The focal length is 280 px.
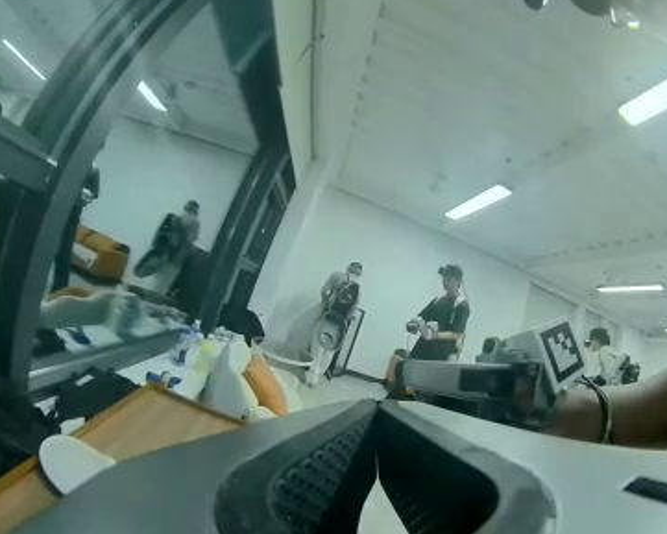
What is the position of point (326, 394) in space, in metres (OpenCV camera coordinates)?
(-0.105, 1.442, 3.001)

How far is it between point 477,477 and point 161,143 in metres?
5.69

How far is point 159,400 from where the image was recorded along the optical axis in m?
0.58

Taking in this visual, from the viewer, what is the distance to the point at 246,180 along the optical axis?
230.5 centimetres

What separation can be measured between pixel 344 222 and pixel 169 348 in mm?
3306

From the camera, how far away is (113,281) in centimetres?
385.1

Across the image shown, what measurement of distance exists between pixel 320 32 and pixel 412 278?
3.61 m

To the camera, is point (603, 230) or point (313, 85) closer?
point (313, 85)

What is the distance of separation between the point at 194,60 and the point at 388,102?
2.26 metres

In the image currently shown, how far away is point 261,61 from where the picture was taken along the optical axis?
158.0 centimetres

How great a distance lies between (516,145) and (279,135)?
2.14m

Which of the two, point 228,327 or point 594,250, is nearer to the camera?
point 228,327

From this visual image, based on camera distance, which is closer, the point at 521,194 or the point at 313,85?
the point at 313,85

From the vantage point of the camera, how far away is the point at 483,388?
21.5cm

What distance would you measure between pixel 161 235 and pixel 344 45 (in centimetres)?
298.4

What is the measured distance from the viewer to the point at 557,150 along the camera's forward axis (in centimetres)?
191.0

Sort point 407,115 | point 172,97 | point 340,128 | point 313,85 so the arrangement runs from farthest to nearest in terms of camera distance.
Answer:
point 172,97, point 340,128, point 407,115, point 313,85

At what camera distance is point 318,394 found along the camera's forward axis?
294.4cm

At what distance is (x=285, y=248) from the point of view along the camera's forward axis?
3321 mm

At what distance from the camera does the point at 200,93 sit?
3280 mm

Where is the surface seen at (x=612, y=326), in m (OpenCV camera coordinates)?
(6.269, 1.361, 4.434)

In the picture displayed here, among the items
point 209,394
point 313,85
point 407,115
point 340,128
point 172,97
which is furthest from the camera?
point 172,97

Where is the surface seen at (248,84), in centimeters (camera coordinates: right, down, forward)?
(-57.9, -118.9, 162.8)
